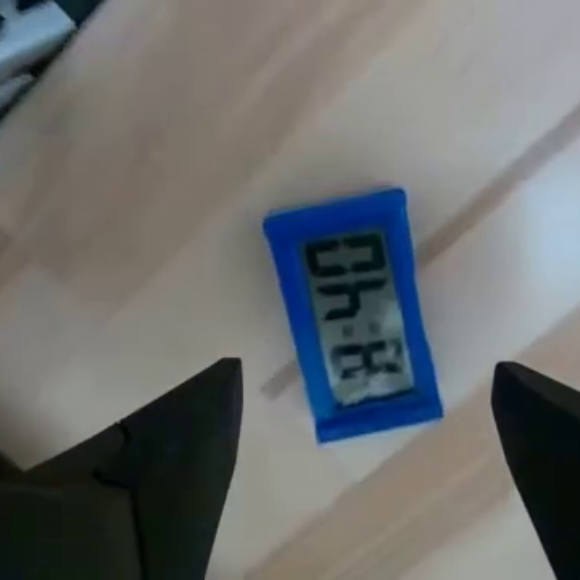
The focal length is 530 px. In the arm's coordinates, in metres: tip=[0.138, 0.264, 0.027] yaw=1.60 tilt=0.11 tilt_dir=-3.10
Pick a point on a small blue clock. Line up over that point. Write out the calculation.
Small blue clock: at (340, 240)
Going straight down, the gripper lands at: (360, 335)
Gap right in the image ≈ -0.006 m
Gap up in the image ≈ 0.025 m
Image right, in the arm's axes = (cos(yaw), sin(yaw)) = (cos(1.60), sin(1.60)) = (-0.029, 1.000)
Image up, in the arm's axes = (-sin(yaw), cos(yaw)) = (-1.000, -0.029)
Move = gap right * image right + gap up * image up = -0.006 * (-0.029, 1.000) + 0.025 * (-1.000, -0.029) = (-0.025, -0.007) m
Goal = tip + move = (0.138, 0.264) + (-0.025, -0.007) = (0.113, 0.257) m
Length of the move = sqrt((-0.025)^2 + (-0.007)^2) = 0.026 m
Already lined up (within 0.02 m)? 0.026 >= 0.02, so no
